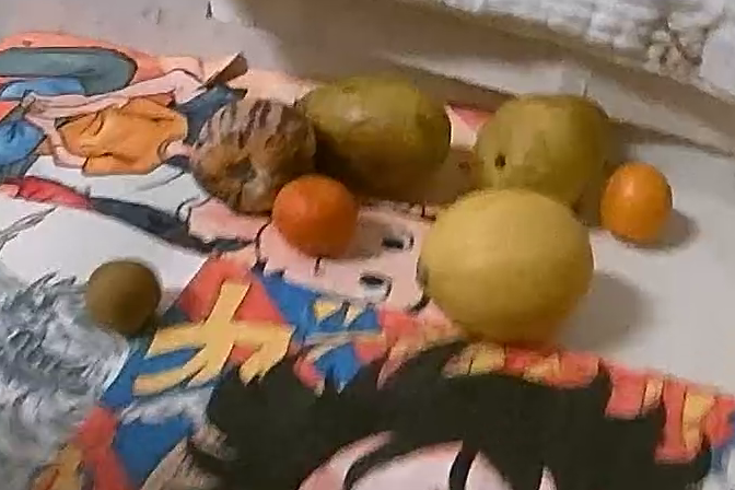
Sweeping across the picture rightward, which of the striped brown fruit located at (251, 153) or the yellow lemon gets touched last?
the yellow lemon
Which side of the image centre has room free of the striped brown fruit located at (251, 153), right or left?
right
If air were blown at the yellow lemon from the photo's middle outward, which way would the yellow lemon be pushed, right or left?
right
